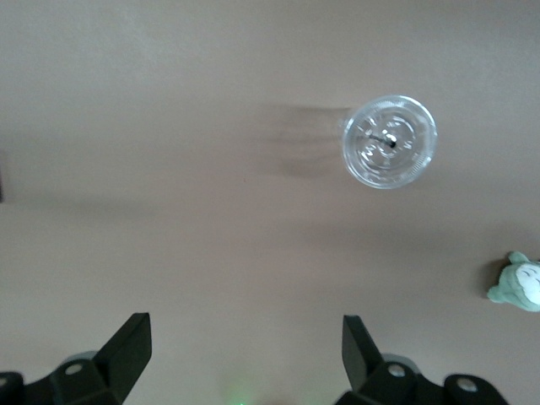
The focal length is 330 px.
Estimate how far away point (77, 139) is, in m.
0.48
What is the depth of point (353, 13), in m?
0.43
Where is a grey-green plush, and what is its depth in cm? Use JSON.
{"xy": [519, 283], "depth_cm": 50.7}
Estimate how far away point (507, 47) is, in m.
0.45
